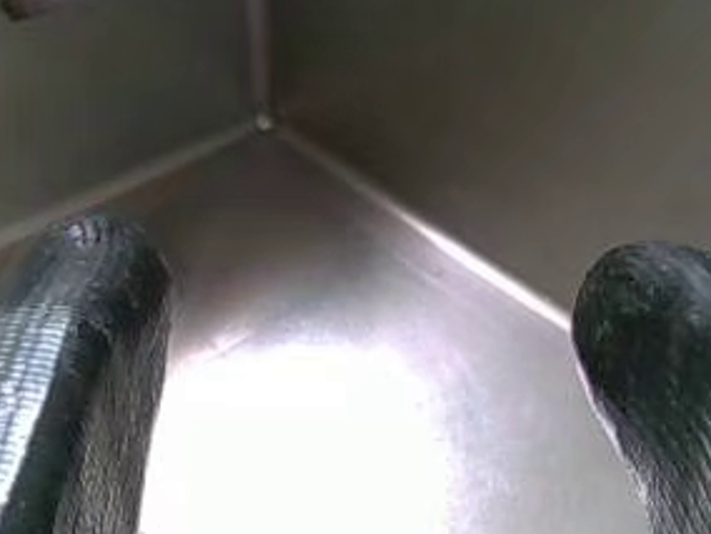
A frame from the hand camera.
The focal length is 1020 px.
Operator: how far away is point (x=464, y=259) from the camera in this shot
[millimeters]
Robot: 508 mm
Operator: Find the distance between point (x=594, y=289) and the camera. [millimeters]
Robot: 104 mm
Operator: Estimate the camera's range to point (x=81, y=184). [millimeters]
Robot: 530 mm
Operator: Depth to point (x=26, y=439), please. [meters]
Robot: 0.063 m
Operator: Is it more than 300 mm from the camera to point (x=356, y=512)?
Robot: Yes
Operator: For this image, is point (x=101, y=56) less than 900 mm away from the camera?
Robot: Yes
